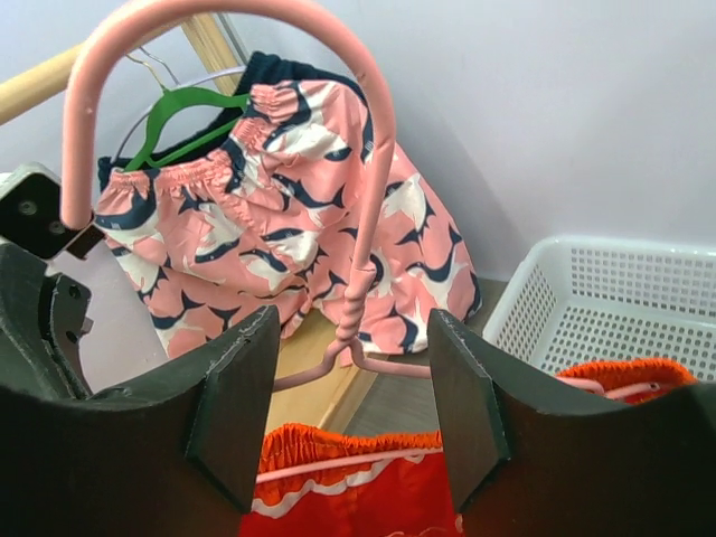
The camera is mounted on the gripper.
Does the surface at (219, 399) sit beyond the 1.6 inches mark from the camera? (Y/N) Y
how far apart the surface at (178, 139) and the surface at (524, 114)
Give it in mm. 457 millimeters
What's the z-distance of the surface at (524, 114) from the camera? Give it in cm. 54.7 centimeters
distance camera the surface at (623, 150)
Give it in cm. 51.0 centimeters
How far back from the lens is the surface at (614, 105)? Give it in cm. 48.2 centimeters
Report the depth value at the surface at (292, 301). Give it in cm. 76.1 centimeters
